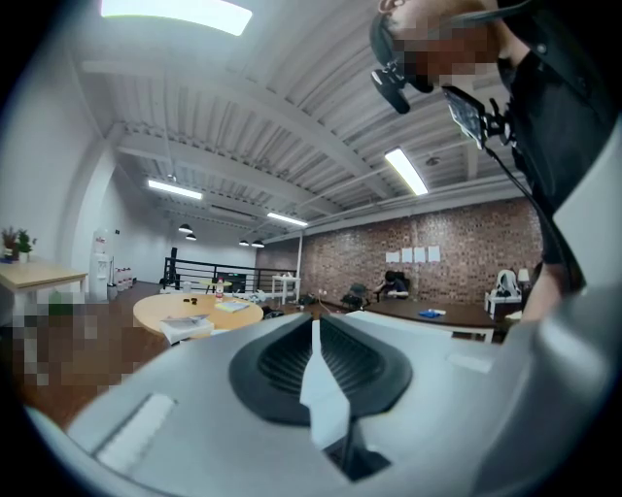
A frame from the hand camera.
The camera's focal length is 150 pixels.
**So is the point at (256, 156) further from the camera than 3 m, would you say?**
No

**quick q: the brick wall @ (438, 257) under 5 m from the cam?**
Yes

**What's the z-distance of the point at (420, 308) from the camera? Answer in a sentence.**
The point at (420, 308) appears at a camera distance of 1.23 m.

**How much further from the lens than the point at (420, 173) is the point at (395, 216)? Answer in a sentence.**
The camera's distance to the point at (395, 216) is greater than its distance to the point at (420, 173) by 0.82 m.

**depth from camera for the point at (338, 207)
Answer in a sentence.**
The range from the camera to the point at (338, 207) is 4.00 m.

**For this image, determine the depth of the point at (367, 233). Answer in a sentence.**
The point at (367, 233) has a depth from the camera of 3.52 m.

